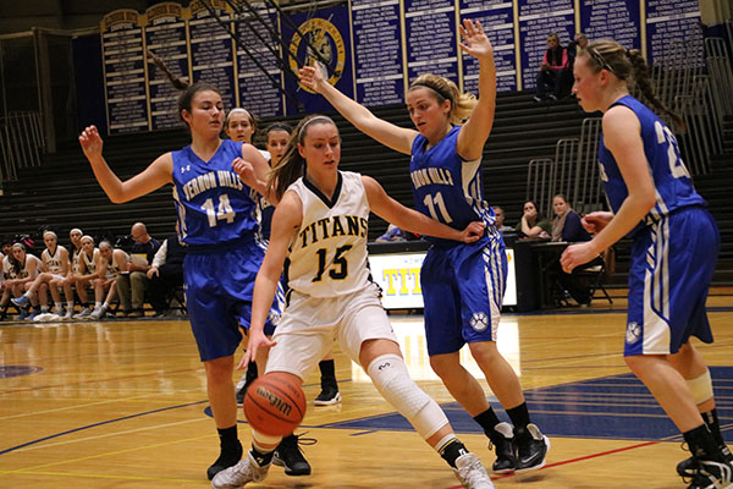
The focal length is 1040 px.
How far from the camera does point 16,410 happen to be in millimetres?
6914

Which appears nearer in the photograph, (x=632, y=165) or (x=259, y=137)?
(x=632, y=165)

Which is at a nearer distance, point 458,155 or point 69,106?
point 458,155

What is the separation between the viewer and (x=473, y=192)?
4402 mm

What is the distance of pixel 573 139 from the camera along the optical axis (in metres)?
15.1

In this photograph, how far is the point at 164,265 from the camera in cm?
1439

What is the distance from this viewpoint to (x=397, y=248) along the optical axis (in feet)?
40.8

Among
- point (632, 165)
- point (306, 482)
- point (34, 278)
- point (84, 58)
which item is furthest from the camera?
point (84, 58)

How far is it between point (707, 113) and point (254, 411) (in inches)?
516

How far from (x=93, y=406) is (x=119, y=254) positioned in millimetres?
8675

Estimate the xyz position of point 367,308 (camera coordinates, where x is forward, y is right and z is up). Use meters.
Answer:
(3.95, 0.00, -0.24)

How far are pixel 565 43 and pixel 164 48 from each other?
8890 millimetres

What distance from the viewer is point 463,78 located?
61.7 ft

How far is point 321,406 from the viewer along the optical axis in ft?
20.8

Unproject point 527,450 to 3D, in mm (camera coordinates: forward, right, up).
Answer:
(4227, 652, -835)

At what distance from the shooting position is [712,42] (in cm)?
1612

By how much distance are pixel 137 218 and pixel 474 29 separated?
15592 mm

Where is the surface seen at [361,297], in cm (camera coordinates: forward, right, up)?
(399, -2, -20)

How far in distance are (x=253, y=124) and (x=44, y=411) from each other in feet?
7.66

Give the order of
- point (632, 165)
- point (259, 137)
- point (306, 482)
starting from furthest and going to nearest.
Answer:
1. point (259, 137)
2. point (306, 482)
3. point (632, 165)

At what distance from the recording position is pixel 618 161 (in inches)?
139

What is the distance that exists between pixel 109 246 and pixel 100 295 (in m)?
0.79

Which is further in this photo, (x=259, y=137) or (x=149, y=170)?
(x=259, y=137)
